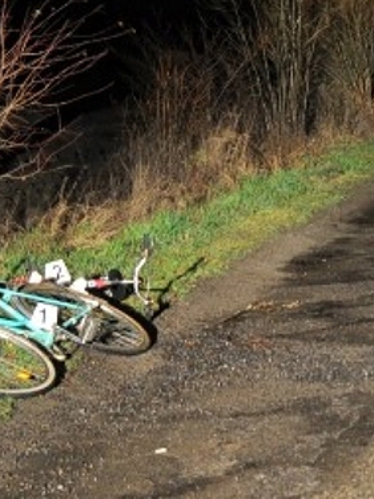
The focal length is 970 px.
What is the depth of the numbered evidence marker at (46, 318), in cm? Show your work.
Edges: (31, 316), (58, 316)
True span parallel to the image plane ≈ 18.0 cm
Apparent span = 58 − 31 = 27 px
Distance from the camera = focal length × true span ÷ apparent span = 970 × 18.0 ÷ 27 = 646.7 cm
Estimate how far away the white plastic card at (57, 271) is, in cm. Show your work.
Edges: (44, 275), (71, 275)
True span parallel to the image plane ≈ 19.3 cm
Apparent span = 71 − 44 = 27 px
Distance from the camera = focal length × true span ÷ apparent span = 970 × 19.3 ÷ 27 = 693.4 cm
